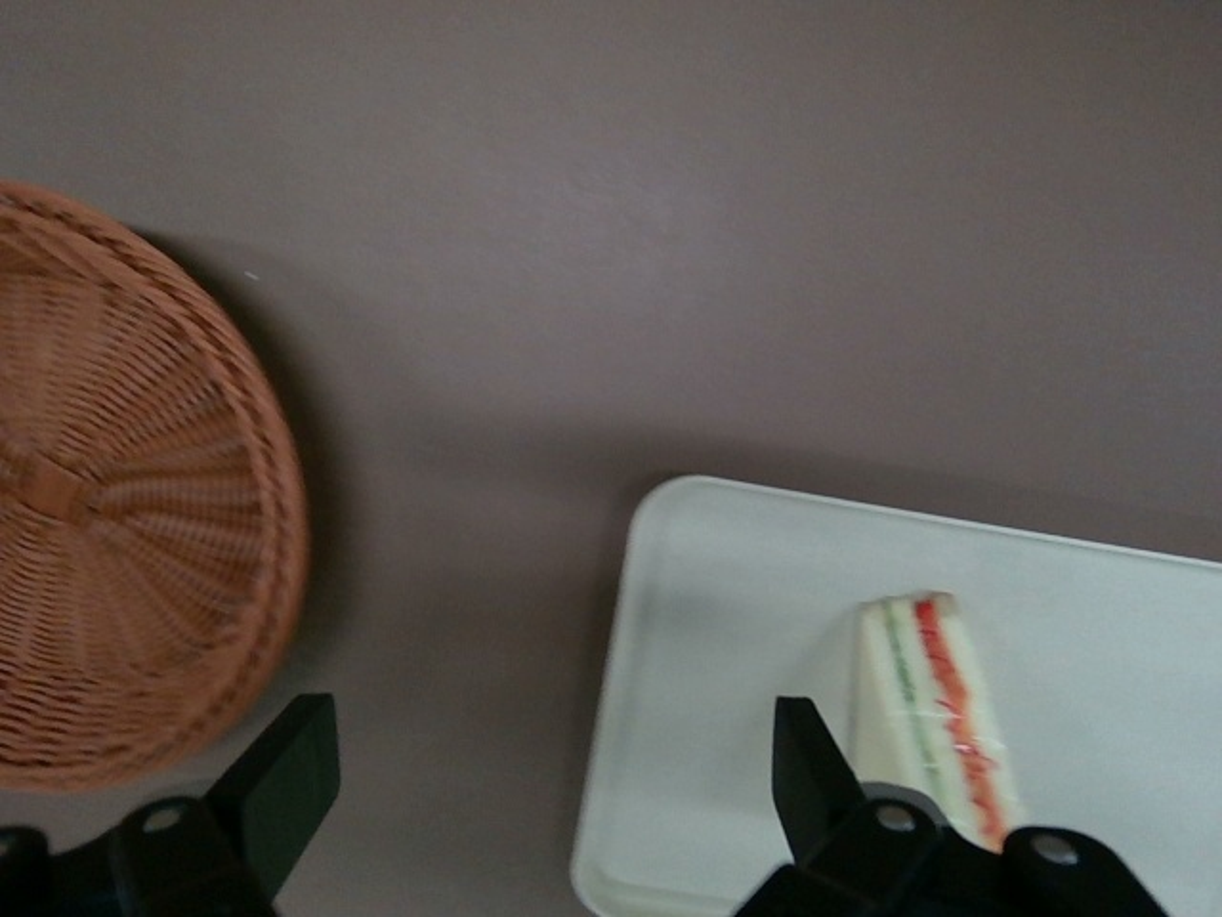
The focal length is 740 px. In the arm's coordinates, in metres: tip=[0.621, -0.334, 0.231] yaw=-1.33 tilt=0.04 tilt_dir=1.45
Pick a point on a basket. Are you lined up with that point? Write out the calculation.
Basket: pixel (155, 495)
Where the gripper would land: (607, 503)
Error right in the picture: about -0.231 m
Error up in the picture: about 0.007 m
Picture right, in the arm's axes = (cos(yaw), sin(yaw)) = (cos(-1.33), sin(-1.33)) = (0.238, -0.971)
Picture up, in the arm's axes = (-sin(yaw), cos(yaw)) = (0.971, 0.238)
Move = error right * picture right + error up * picture up = -0.231 * (0.238, -0.971) + 0.007 * (0.971, 0.238) = (-0.048, 0.226) m
New position = tip + move = (0.621, -0.334) + (-0.048, 0.226) = (0.573, -0.108) m
Length of the move = sqrt((-0.048)^2 + 0.226^2) = 0.231 m
Lined up (within 0.02 m)? 0.231 >= 0.02, so no
